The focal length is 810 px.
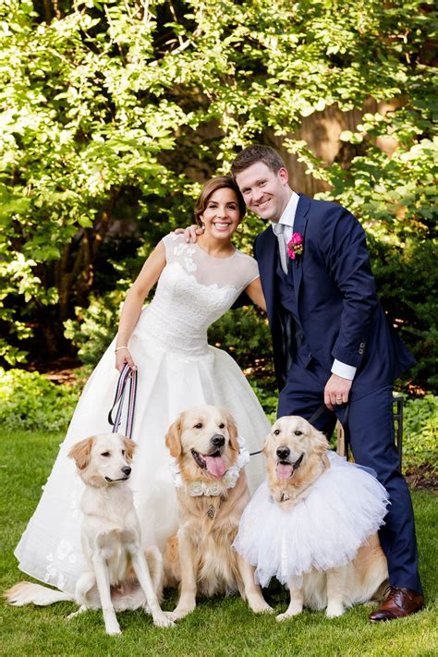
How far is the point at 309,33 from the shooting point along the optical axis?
7035 millimetres

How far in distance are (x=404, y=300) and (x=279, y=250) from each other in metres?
3.56

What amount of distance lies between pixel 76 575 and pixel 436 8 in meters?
6.63

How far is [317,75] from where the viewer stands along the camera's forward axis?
7062mm

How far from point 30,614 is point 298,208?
2163 mm

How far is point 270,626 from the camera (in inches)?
131

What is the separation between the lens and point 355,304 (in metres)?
3.37

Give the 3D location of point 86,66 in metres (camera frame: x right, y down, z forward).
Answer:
(-1.15, -2.27, 6.98)

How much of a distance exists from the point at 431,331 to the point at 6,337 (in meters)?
5.37

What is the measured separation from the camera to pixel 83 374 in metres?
8.02

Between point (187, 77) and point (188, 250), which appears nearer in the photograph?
point (188, 250)

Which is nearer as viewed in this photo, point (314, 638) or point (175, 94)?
point (314, 638)

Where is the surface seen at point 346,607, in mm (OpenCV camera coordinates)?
(542, 1181, 3414)

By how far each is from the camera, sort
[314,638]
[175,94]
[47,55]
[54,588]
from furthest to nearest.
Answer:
1. [175,94]
2. [47,55]
3. [54,588]
4. [314,638]

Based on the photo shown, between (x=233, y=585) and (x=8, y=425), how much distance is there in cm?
408

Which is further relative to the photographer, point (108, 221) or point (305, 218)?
point (108, 221)

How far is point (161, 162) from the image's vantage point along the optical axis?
9.06 metres

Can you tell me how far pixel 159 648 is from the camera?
10.4ft

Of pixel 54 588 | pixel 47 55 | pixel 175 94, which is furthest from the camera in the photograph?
pixel 175 94

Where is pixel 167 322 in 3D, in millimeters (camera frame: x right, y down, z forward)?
(-273, -29, 4289)

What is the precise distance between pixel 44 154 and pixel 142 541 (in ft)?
13.2

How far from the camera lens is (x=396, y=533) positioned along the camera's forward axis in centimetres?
337

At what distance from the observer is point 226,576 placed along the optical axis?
11.9ft
